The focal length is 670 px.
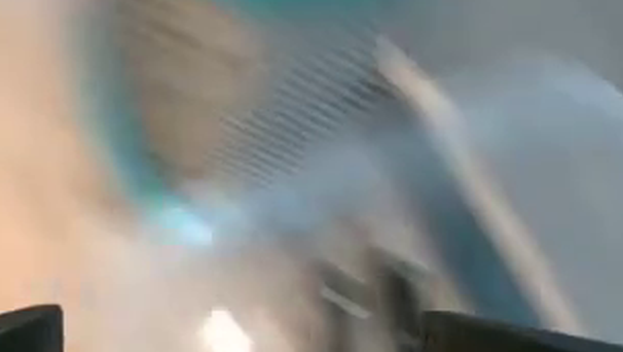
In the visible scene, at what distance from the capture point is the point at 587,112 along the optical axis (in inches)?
16.05

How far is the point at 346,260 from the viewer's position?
34.9 cm

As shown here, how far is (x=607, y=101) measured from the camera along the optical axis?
41.2 centimetres

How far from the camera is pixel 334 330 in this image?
0.337 metres

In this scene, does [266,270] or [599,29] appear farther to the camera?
[599,29]

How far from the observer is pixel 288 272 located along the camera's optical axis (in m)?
0.341

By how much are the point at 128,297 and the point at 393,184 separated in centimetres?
15.1

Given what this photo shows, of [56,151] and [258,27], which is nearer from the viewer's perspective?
[258,27]

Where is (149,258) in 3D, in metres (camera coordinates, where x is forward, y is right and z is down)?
(0.326, -0.082, 0.041)

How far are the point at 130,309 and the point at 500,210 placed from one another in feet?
0.658

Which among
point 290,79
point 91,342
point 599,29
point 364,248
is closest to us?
point 290,79

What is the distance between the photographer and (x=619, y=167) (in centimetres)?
40.2

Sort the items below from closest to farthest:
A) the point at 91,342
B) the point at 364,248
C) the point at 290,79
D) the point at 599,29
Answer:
the point at 290,79
the point at 91,342
the point at 364,248
the point at 599,29

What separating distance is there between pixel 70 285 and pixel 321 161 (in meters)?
0.145

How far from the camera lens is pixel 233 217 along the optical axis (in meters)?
0.342

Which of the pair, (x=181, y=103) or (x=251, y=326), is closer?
(x=181, y=103)

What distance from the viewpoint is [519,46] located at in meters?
0.411

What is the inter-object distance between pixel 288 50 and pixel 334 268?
0.585ft

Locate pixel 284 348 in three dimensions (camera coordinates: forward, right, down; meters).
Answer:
(0.329, -0.014, 0.085)

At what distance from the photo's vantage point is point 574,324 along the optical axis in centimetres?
36.6

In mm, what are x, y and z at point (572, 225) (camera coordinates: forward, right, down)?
(384, 134, 27)

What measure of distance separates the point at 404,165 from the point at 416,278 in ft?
0.199
